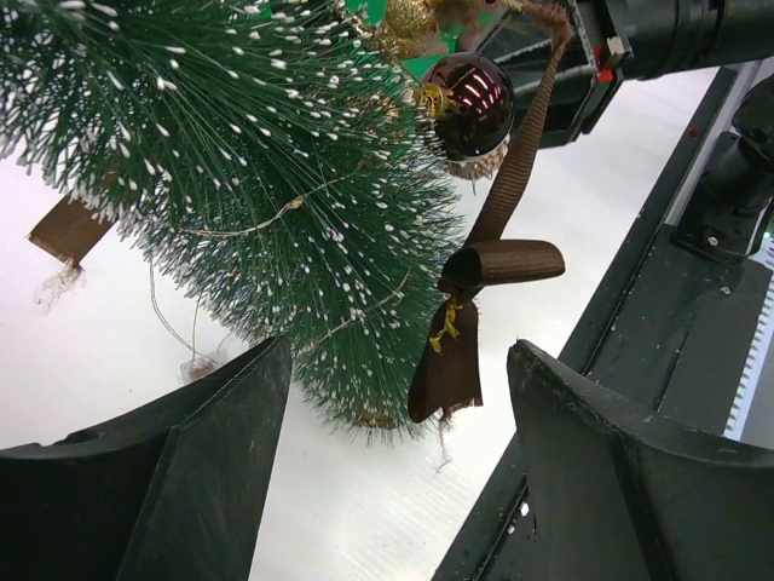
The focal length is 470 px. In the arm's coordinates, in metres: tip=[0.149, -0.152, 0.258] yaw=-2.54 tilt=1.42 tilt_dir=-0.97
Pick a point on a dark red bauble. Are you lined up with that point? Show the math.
Dark red bauble: pixel (479, 87)
Spot straight below the gripper: (386, 483)
Gap right in the image: about 0.027 m
Gap up in the image: about 0.081 m
Image right, in the arm's axes = (cos(yaw), sin(yaw)) = (cos(-2.54), sin(-2.54)) = (-0.824, -0.566)
Image up, in the arm's axes = (-sin(yaw), cos(yaw)) = (0.566, -0.824)
Move = gap right * image right + gap up * image up = 0.027 * (-0.824, -0.566) + 0.081 * (0.566, -0.824) = (0.024, -0.082) m
New position = tip + move = (0.149, -0.152) + (0.024, -0.082) = (0.173, -0.234) m
Length of the move = sqrt(0.024^2 + (-0.082)^2) = 0.085 m
Lined up (within 0.02 m)? 0.085 >= 0.02, so no
